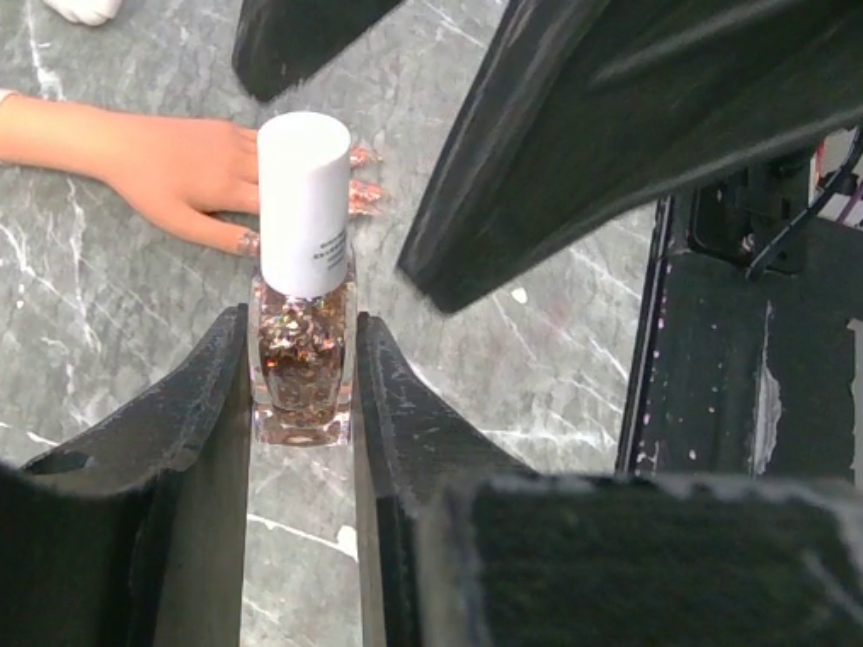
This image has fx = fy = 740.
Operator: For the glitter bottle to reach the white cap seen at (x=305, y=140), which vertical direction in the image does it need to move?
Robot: up
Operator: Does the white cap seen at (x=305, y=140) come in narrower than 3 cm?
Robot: yep
